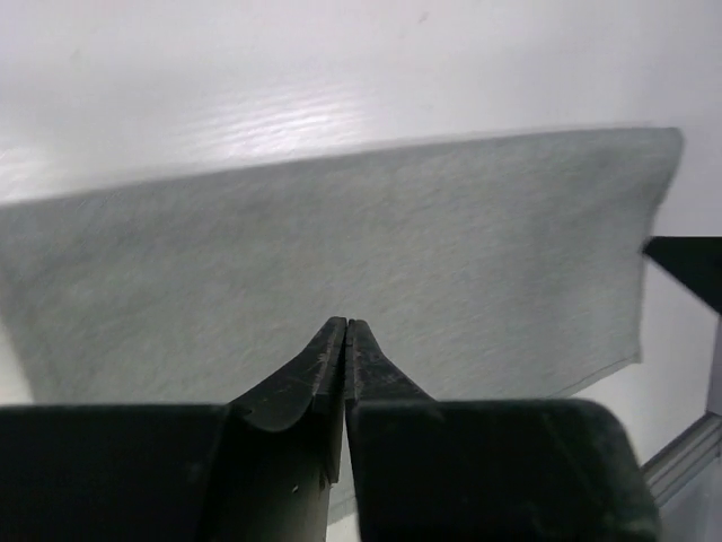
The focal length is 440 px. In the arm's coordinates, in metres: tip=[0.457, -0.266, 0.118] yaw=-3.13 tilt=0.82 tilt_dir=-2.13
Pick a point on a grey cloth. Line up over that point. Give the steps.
Grey cloth: pixel (487, 260)
Where the gripper would land: (256, 271)
Offset right in the picture ≈ 0.170 m
Offset up in the picture ≈ -0.010 m, after correcting for the viewing angle (in raw pixels, the point is above the landing spot)
Picture right, in the arm's axes = (cos(yaw), sin(yaw)) = (cos(-3.13), sin(-3.13)) = (-1.000, -0.012)
Picture up, in the arm's axes = (-sin(yaw), cos(yaw)) = (0.012, -1.000)
Move = offset right × picture right + offset up × picture up = 0.170 × (-1.000, -0.012) + (-0.010) × (0.012, -1.000) = (-0.170, 0.008) m
New position = tip + move = (0.457, -0.266) + (-0.170, 0.008) = (0.287, -0.258) m
Length of the move = √((-0.170)² + 0.008²) = 0.170 m
Already lined up (within 0.02 m)? 0.170 ≥ 0.02, so no
